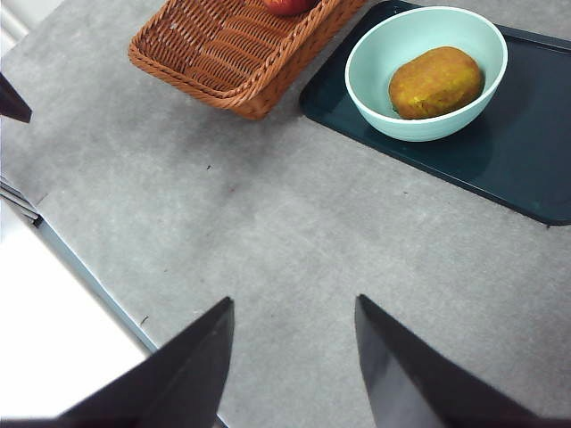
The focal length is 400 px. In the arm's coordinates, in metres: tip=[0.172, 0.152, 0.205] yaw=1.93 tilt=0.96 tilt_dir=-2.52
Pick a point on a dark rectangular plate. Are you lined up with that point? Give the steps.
Dark rectangular plate: pixel (500, 160)
Going straight down, the gripper lands at: (382, 391)
Error right in the picture ≈ 0.109 m
Error up in the picture ≈ 0.163 m
Picture right, in the arm's axes = (cos(yaw), sin(yaw)) = (cos(1.93), sin(1.93)) = (-0.352, 0.936)
Picture up, in the arm's axes = (-sin(yaw), cos(yaw)) = (-0.936, -0.352)
Move = error right * picture right + error up * picture up = 0.109 * (-0.352, 0.936) + 0.163 * (-0.936, -0.352) = (-0.191, 0.045) m
Target = tip + move = (0.172, 0.152) + (-0.191, 0.045) = (-0.019, 0.197) m
Distance to move = sqrt((-0.191)^2 + 0.045^2) = 0.196 m
Lined up (within 0.02 m)? 0.196 >= 0.02, so no
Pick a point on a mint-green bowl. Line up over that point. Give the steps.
Mint-green bowl: pixel (384, 40)
Going straight down, the gripper lands at: (382, 391)
Error right in the picture ≈ 0.037 m
Error up in the picture ≈ 0.273 m
Picture right, in the arm's axes = (cos(yaw), sin(yaw)) = (cos(1.93), sin(1.93)) = (-0.352, 0.936)
Picture up, in the arm's axes = (-sin(yaw), cos(yaw)) = (-0.936, -0.352)
Move = error right * picture right + error up * picture up = 0.037 * (-0.352, 0.936) + 0.273 * (-0.936, -0.352) = (-0.269, -0.061) m
Target = tip + move = (0.172, 0.152) + (-0.269, -0.061) = (-0.097, 0.091) m
Distance to move = sqrt((-0.269)^2 + (-0.061)^2) = 0.276 m
Lined up already (within 0.02 m)? 0.276 >= 0.02, so no
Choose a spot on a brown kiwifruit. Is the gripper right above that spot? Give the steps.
Brown kiwifruit: pixel (435, 82)
Going straight down, the gripper lands at: (382, 391)
Error right in the picture ≈ 0.070 m
Error up in the picture ≈ 0.213 m
Picture right, in the arm's axes = (cos(yaw), sin(yaw)) = (cos(1.93), sin(1.93)) = (-0.352, 0.936)
Picture up, in the arm's axes = (-sin(yaw), cos(yaw)) = (-0.936, -0.352)
Move = error right * picture right + error up * picture up = 0.070 * (-0.352, 0.936) + 0.213 * (-0.936, -0.352) = (-0.224, -0.009) m
Target = tip + move = (0.172, 0.152) + (-0.224, -0.009) = (-0.052, 0.143) m
Distance to move = sqrt((-0.224)^2 + (-0.009)^2) = 0.224 m
Lined up (within 0.02 m)? 0.224 >= 0.02, so no
